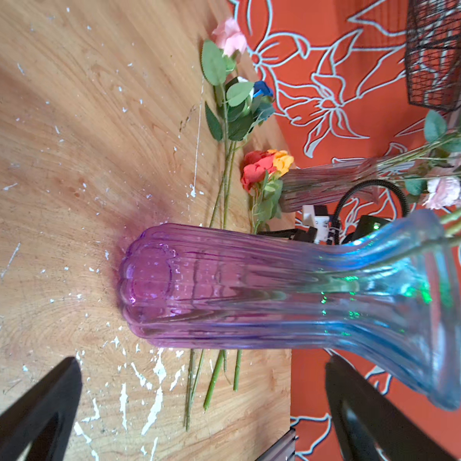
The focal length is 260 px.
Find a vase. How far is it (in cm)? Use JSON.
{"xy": [214, 289], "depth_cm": 18.7}
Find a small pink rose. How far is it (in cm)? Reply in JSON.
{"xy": [229, 40], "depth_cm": 37.7}
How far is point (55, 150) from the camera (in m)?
0.19
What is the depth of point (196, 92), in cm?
36.1
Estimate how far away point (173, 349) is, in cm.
29.1
